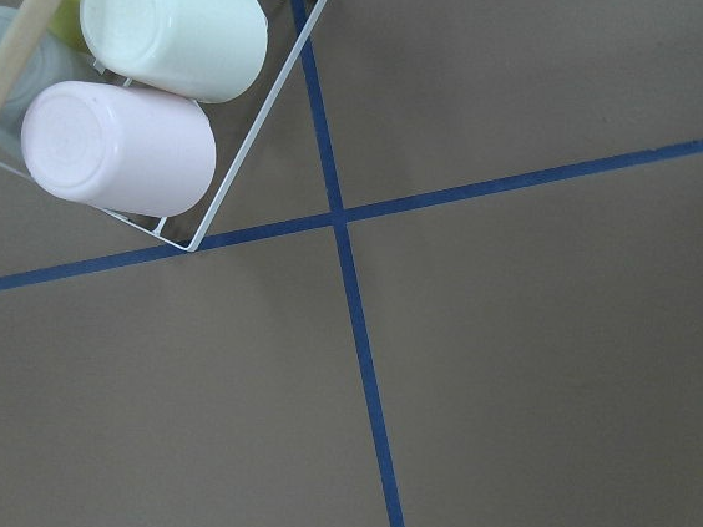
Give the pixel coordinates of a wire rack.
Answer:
(252, 136)

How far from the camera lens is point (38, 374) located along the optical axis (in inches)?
17.06

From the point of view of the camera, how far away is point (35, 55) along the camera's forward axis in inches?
11.45

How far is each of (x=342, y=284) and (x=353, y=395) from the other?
3.20 inches

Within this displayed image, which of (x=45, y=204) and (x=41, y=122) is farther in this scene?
(x=45, y=204)

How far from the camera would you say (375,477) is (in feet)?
1.36

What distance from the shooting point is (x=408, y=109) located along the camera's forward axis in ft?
1.44

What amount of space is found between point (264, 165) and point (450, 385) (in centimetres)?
21.4

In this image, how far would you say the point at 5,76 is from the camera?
10.82 inches

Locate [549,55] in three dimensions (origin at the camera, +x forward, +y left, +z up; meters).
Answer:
(0.437, -0.148, 0.156)

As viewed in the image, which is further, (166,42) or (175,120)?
(175,120)

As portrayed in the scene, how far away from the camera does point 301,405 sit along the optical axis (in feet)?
1.38

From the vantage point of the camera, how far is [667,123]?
42.8 cm

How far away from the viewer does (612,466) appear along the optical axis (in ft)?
1.34

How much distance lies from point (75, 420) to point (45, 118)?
0.808 feet

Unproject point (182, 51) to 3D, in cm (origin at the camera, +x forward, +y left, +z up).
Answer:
(29.5, 8.6, 10.8)

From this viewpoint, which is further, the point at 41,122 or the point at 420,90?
the point at 420,90

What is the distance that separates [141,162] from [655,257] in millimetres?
352
